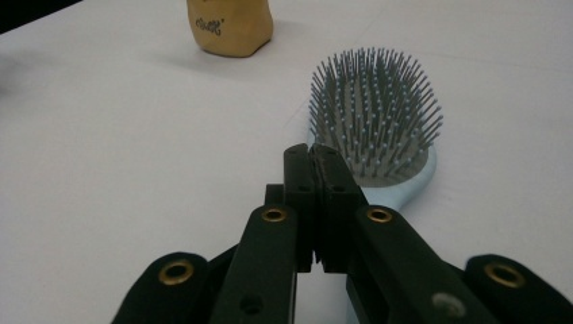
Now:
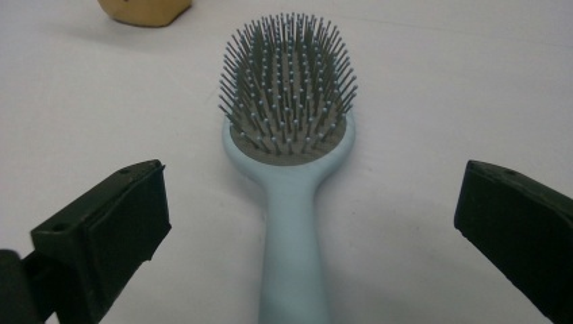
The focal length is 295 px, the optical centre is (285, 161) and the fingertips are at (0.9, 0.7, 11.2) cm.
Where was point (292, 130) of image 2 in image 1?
[377, 154]
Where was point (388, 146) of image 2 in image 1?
[469, 178]
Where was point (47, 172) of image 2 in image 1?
[148, 177]
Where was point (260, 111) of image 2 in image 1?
[350, 134]
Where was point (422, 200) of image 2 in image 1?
[508, 235]
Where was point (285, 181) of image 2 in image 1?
[369, 201]
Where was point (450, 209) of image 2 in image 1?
[542, 248]
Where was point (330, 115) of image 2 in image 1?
[412, 143]
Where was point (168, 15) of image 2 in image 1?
[251, 47]
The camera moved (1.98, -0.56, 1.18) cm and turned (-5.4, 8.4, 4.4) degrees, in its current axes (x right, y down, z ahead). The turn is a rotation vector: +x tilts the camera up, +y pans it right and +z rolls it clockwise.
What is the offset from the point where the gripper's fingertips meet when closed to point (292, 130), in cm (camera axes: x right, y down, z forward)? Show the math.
In image 1: (377, 154)
Lens distortion: small
Without the rotation = (377, 154) rotated by (5.4, -8.4, -4.4) degrees = (330, 121)
Disparity in x = 330 - 292 = 38 px
Pixels from centre = 330 - 285 = 45 px
Depth = (focal length * move right - pixels from centre * move ahead) / disparity = (295 * 1.98 - 45 * 1.18) / 38 = (584.1 - 53.1) / 38 = 531 / 38 = 14.0 cm
Right of the camera = (x - centre x) * depth / focal length = (292 - 285) * 14.0 / 295 = 0.3 cm
Down from the camera = (y - centre y) * depth / focal length = (130 - 161) * 14.0 / 295 = -1.5 cm
From the fingertips = (right, down, depth) - fingertips = (0.3, -1.5, 14.0) - (0.9, 0.7, 11.2) = (-0.6, -2.2, 2.8) cm
Between the fingers? no
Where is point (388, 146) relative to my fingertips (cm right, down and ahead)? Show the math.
In image 1: (469, 178)
Lens distortion: small
Without the rotation = (469, 178) rotated by (5.4, -8.4, -4.4) degrees = (413, 138)
Disparity in x = 413 - 388 = 25 px
Pixels from centre = 413 - 285 = 128 px
Depth = (focal length * move right - pixels from centre * move ahead) / disparity = (295 * 1.98 - 128 * 1.18) / 25 = (584.1 - 151.04) / 25 = 433.06 / 25 = 17.3 cm
Right of the camera = (x - centre x) * depth / focal length = (388 - 285) * 17.3 / 295 = 6.0 cm
Down from the camera = (y - centre y) * depth / focal length = (146 - 161) * 17.3 / 295 = -0.9 cm
From the fingertips = (right, down, depth) - fingertips = (6.0, -0.9, 17.3) - (0.9, 0.7, 11.2) = (5.1, -1.6, 6.1) cm
Between the fingers? no
